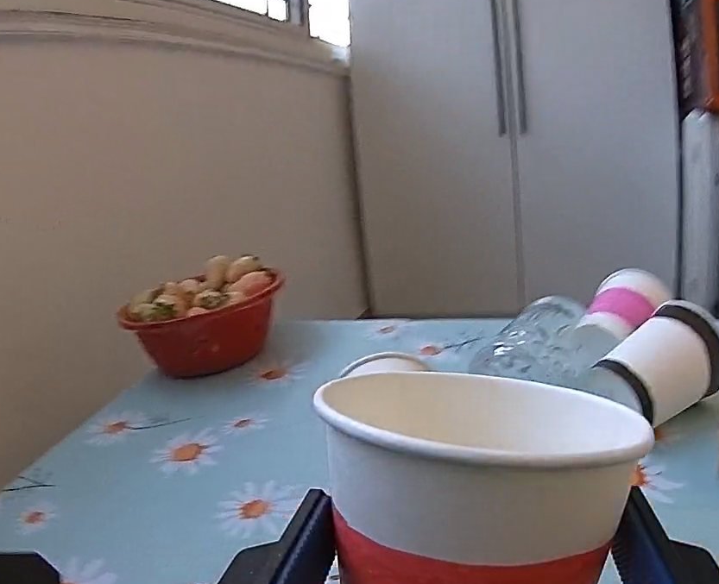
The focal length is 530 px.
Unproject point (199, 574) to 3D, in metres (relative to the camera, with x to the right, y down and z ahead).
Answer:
(-0.093, 0.146, 0.249)

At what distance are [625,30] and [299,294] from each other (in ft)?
4.048

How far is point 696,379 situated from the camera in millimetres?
287

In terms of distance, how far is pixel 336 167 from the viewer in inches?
65.58

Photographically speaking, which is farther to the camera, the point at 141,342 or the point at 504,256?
the point at 504,256

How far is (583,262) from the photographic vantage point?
1559 millimetres

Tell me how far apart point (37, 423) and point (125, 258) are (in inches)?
12.66

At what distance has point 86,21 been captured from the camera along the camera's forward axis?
71.2cm

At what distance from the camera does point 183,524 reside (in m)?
0.294

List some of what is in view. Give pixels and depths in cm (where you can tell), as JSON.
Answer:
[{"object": "black-rimmed cup", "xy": [674, 361], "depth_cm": 28.8}, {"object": "clear glass", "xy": [536, 337]}, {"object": "red band", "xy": [470, 571]}, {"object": "red bowl", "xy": [204, 326], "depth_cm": 48.6}, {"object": "pink-band cup", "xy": [622, 304]}]

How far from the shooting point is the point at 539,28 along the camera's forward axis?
1.413 meters

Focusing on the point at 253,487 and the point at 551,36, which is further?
the point at 551,36

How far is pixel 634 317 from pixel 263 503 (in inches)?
11.86

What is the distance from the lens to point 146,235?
91.7cm

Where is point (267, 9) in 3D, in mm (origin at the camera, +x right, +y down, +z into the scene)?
(-294, -799, 1337)

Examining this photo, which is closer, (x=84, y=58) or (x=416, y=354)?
(x=416, y=354)

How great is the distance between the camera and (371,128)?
1.684 meters

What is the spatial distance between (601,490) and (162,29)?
1.077m
